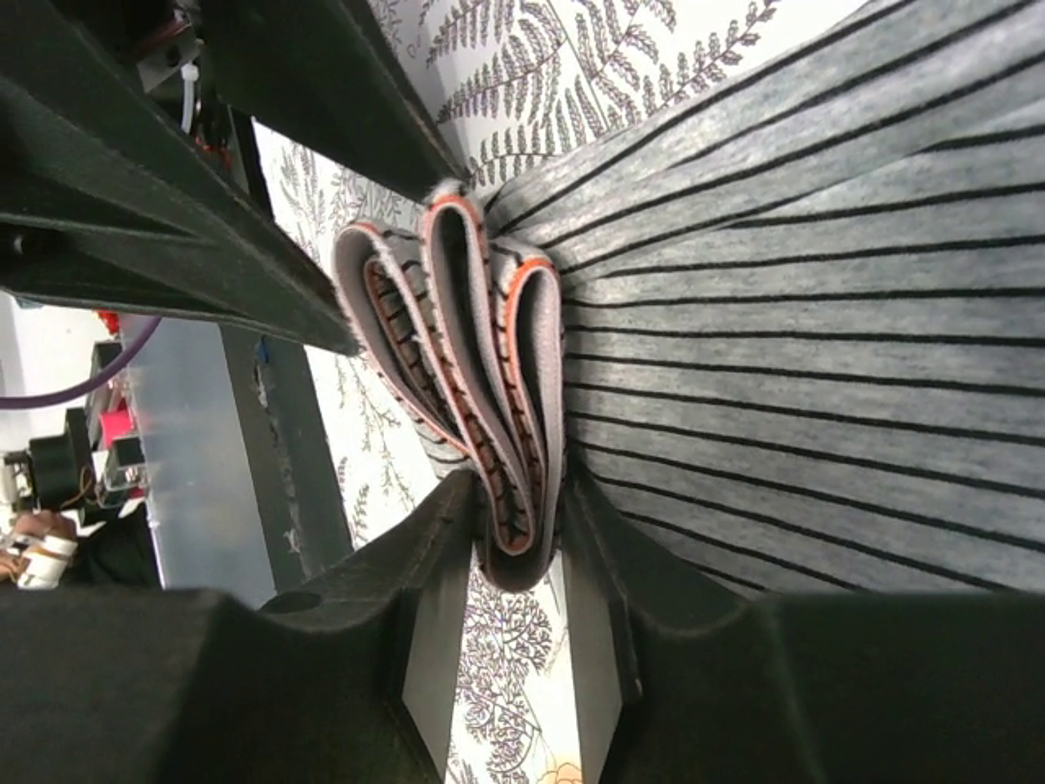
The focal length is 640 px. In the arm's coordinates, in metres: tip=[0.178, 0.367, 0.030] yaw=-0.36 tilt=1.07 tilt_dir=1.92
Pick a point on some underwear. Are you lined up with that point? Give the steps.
Underwear: pixel (513, 474)
Going straight down, the gripper lands at: (543, 475)
Offset right in the picture: about 0.013 m (as if seen from straight overhead; perspective puts the point's pixel left of the landing spot)
Offset up in the picture: about 0.006 m
Picture right, in the arm's axes = (cos(yaw), sin(yaw)) = (cos(-0.36), sin(-0.36)) = (0.936, -0.352)
Picture up, in the arm's axes = (-sin(yaw), cos(yaw)) = (0.352, 0.936)
Move = offset right * picture right + offset up * picture up = 0.013 * (0.936, -0.352) + 0.006 * (0.352, 0.936) = (0.014, 0.001) m
Goal = tip + move = (0.178, 0.367) + (0.014, 0.001) = (0.192, 0.368) m
Length of the move = sqrt(0.014^2 + 0.001^2) = 0.014 m
Lined up (within 0.02 m)? 0.014 < 0.02, so yes
